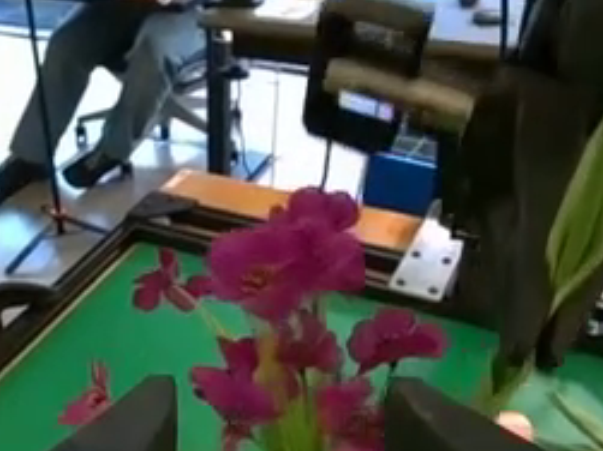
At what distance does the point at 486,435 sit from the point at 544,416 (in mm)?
602

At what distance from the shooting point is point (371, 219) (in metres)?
0.890

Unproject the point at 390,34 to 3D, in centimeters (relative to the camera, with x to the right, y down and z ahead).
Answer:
(2.4, -5.4, 23.1)

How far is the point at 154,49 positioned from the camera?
2647 millimetres

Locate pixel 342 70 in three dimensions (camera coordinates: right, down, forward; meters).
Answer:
(0.011, -0.045, 0.238)

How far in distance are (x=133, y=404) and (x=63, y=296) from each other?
668 millimetres

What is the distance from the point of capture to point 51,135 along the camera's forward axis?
2734mm

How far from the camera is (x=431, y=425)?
0.092 metres

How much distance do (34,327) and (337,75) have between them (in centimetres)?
53.4

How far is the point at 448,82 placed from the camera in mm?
236

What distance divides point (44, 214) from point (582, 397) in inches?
92.78

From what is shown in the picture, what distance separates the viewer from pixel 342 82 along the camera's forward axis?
23.9 cm

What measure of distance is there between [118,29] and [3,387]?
90.98 inches

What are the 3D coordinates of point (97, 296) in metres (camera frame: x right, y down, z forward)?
(-0.203, 0.070, 0.753)

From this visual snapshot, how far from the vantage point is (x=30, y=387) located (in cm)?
63.0

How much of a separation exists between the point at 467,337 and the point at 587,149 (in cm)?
54.3

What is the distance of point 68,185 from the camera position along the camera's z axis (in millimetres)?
2893

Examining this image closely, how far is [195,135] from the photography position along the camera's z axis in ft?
10.805
